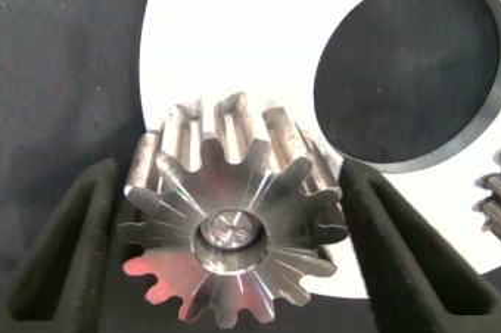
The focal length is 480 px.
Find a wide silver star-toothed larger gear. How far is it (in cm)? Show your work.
Position in the image: (233, 189)
Edges: (117, 229), (339, 194)
Size in pixels = √((339 - 117)² + (229 - 194)²) = 225 px
Physical size ≈ 4.9 cm
Distance from the camera = focal length × physical size / size in pixels = 480 × 4.9 / 225 = 10.5 cm
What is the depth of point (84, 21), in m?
0.118
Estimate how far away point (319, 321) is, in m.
0.165
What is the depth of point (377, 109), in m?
0.128
